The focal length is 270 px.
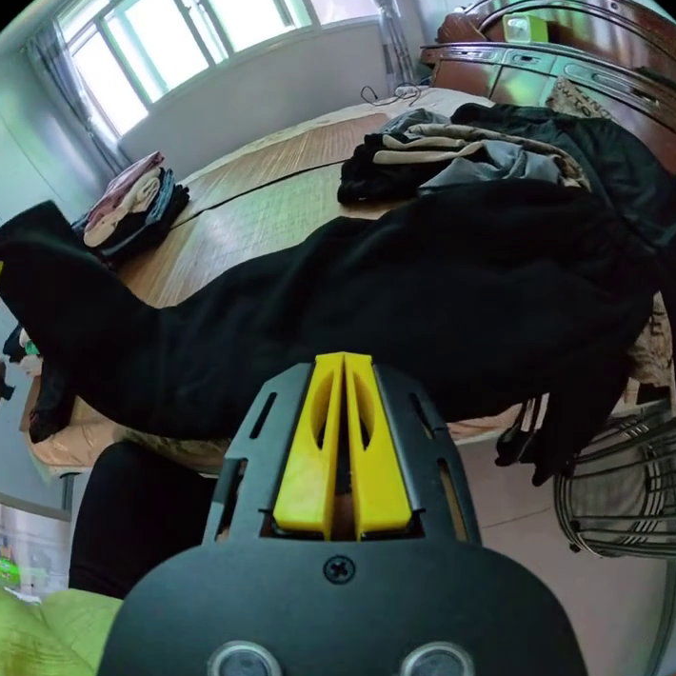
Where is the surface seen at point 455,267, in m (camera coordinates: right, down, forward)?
(0.155, -0.098, 0.333)

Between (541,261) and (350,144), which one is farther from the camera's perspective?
(350,144)

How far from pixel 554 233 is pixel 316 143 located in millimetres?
1118

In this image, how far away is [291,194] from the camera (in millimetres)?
738

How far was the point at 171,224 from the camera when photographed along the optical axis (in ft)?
3.286

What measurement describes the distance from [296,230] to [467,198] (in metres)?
0.394

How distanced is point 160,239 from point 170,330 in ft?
2.524

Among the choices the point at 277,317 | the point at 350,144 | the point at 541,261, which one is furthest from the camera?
the point at 350,144

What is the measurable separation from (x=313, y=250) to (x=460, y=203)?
9.34 inches

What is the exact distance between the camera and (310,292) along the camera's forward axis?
396 millimetres

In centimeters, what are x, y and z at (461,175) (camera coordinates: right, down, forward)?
(21.6, -29.9, 40.8)

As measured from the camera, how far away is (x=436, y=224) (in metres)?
0.356

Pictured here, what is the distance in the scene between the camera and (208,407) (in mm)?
325

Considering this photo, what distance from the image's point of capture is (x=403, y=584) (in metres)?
0.037

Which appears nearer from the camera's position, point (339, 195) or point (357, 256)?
point (357, 256)

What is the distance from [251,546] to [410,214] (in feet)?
1.420

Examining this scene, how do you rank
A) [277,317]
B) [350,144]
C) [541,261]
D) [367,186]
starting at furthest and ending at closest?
[350,144]
[367,186]
[277,317]
[541,261]

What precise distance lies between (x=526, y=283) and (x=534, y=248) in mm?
52

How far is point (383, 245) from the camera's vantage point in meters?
0.395

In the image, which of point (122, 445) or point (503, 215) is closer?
point (503, 215)

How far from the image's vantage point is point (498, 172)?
1.202 feet

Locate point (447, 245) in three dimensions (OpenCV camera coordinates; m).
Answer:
(0.152, -0.133, 0.347)

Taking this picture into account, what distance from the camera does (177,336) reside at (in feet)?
1.372
